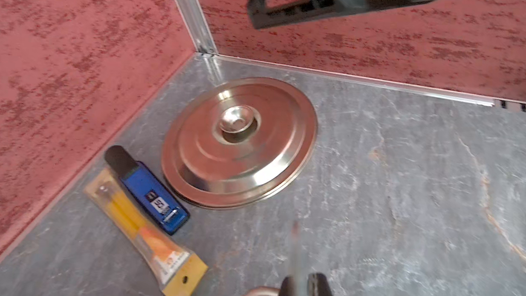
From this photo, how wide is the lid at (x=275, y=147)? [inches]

Around 10.3 inches across.

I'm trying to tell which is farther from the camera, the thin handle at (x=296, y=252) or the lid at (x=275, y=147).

The lid is further.

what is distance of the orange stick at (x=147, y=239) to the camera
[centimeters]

The camera is 37.1 centimeters from the orange stick at (x=147, y=239).

